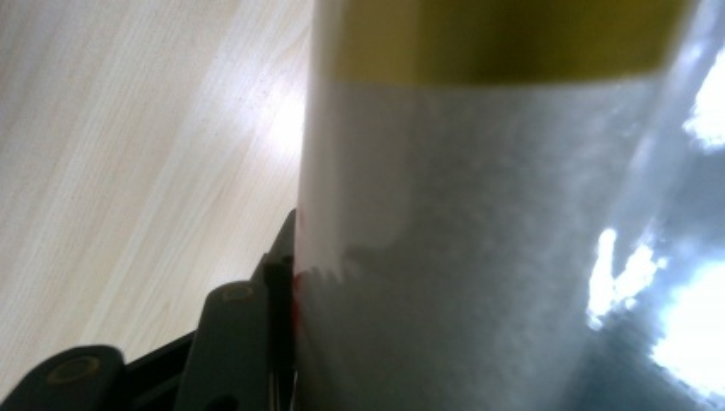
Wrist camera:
Question: Pick the farther one: the spot at (24, 369) or the spot at (129, 327).
Answer: spot at (129, 327)

Question: Pick the farther one: the spot at (271, 55) or the spot at (86, 93).
Answer: spot at (271, 55)

Question: Pick the farther one: the spot at (175, 302) or the spot at (238, 60).
Answer: spot at (175, 302)

